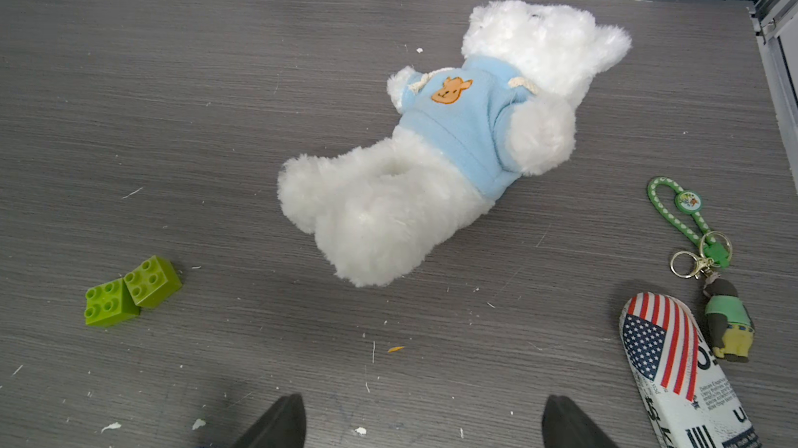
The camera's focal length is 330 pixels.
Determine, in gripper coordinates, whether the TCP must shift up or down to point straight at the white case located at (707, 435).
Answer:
Move the gripper down.
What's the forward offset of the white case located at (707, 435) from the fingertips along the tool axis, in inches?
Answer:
3.1 in ahead.
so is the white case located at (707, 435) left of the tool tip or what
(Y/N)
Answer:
N.
